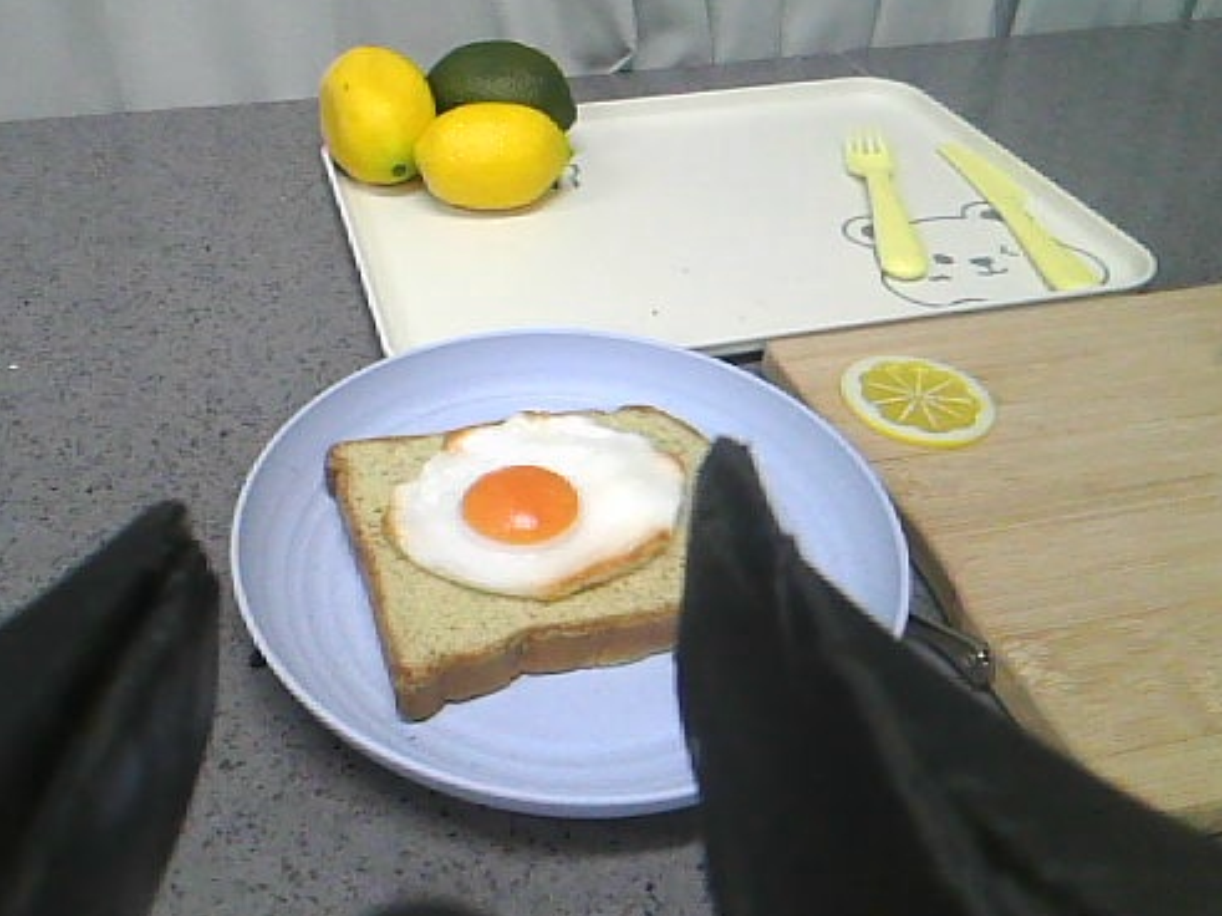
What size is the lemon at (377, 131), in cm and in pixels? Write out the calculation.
Physical size: about 7.6 cm
Edge pixels: (377, 46), (377, 182)
Size in pixels = 182 - 46 = 136 px
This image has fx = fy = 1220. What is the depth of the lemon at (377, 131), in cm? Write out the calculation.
Depth = focal length * physical size / size in pixels = 1220 * 7.6 / 136 = 68.2 cm
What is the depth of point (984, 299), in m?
0.591
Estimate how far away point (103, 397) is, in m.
0.523
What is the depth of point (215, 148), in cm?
73.3
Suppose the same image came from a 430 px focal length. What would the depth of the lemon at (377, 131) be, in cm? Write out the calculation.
Depth = focal length * physical size / size in pixels = 430 * 7.6 / 136 = 24.0 cm
